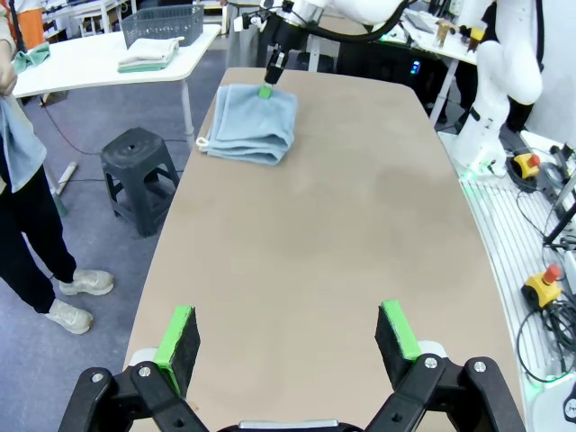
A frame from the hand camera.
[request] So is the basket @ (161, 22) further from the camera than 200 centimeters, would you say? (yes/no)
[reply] No.
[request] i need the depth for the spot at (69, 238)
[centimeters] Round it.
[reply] 152 centimeters.
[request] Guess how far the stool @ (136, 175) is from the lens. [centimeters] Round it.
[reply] 132 centimeters.
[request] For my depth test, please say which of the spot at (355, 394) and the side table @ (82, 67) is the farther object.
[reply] The side table @ (82, 67).
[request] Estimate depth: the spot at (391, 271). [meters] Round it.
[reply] 0.51 meters.
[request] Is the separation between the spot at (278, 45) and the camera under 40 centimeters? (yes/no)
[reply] No.
